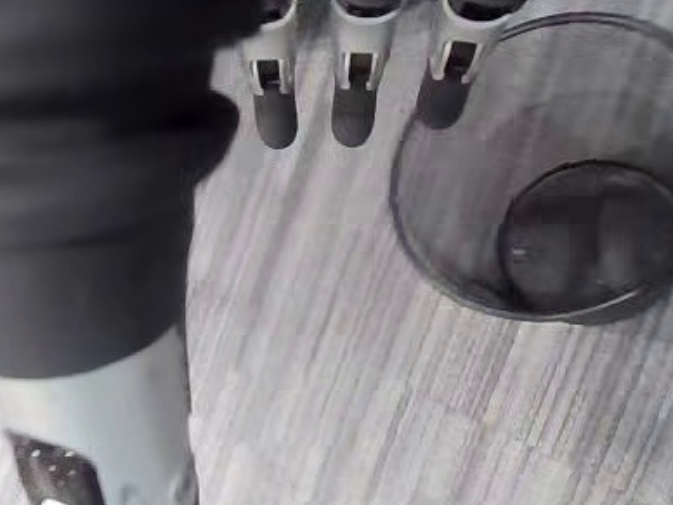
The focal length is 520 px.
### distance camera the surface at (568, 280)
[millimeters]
544 mm.

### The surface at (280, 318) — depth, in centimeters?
75.6 cm.

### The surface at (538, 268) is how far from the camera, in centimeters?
55.4 cm.

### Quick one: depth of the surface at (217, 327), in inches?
32.2 in.

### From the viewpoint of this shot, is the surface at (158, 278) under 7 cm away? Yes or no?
Yes.

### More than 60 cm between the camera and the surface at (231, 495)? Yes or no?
Yes.

